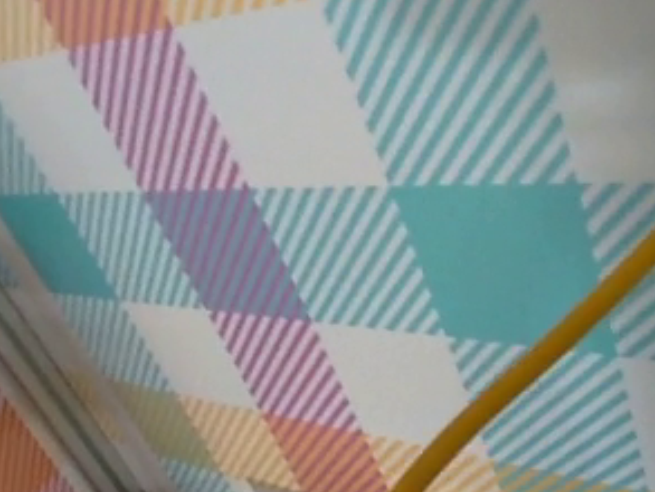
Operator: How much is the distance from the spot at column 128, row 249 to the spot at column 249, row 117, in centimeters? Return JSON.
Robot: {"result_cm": 17.4}
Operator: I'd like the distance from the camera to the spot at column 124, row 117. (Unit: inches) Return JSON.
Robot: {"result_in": 18.6}
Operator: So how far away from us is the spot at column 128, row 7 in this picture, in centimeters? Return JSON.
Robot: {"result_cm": 41.9}
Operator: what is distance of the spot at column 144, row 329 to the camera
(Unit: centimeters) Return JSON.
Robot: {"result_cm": 61.0}
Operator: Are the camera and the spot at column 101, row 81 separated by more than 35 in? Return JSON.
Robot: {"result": false}
